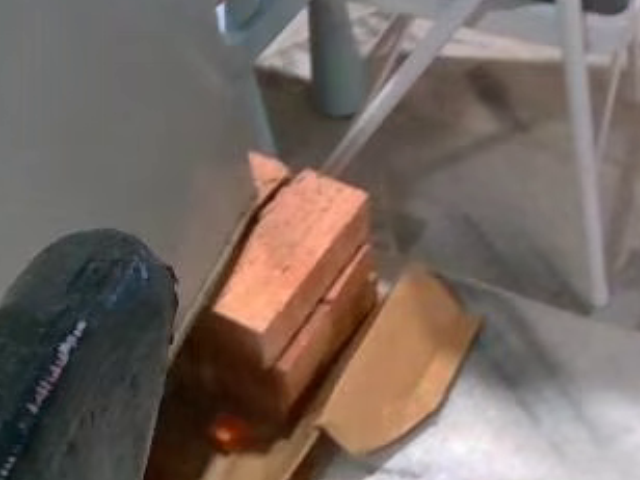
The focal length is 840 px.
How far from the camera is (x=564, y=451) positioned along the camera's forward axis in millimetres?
893

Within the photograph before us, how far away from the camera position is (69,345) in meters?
0.075

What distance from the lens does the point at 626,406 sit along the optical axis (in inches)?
36.18

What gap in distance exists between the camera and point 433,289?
972 mm

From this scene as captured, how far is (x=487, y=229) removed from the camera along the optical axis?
110.9 centimetres

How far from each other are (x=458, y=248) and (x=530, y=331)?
0.513 ft

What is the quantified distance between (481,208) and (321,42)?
1.054ft

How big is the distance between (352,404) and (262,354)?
127mm

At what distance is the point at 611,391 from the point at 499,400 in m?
0.128

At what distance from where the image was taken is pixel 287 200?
895mm

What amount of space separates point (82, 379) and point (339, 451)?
874 millimetres

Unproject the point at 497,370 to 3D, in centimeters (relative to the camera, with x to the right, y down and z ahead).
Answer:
(20.6, 15.2, 96.6)

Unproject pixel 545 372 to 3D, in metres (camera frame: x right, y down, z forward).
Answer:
(0.260, 0.153, 0.957)

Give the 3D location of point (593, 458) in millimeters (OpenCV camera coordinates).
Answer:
(293, 234, 886)

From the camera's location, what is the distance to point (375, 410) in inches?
35.02

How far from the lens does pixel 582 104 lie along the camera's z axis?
79.2 cm

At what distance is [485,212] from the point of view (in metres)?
1.130

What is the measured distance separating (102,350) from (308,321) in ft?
2.589
